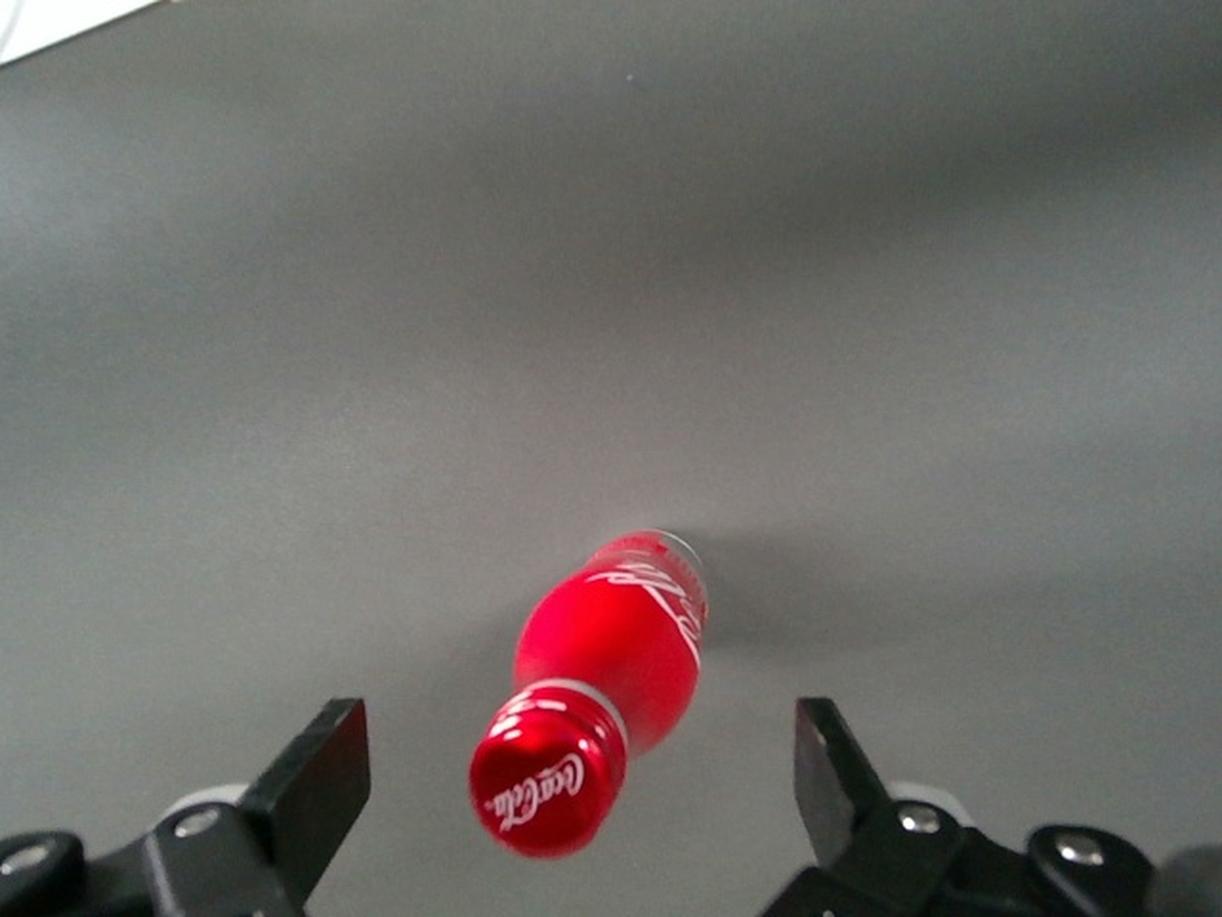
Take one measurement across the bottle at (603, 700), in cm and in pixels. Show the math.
Real size ≈ 4.3 cm
Edges: (519, 639), (658, 741)
Size in pixels = sqrt((658 - 519)^2 + (741 - 639)^2) = 172 px
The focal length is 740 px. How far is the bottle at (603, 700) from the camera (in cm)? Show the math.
Depth = focal length * real size / size in pixels = 740 * 4.3 / 172 = 18.5 cm
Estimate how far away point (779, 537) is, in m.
0.315
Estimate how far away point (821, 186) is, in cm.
31.6
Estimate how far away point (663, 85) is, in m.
0.323
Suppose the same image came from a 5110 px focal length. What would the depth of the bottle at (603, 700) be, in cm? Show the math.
Depth = focal length * real size / size in pixels = 5110 * 4.3 / 172 = 127.8 cm
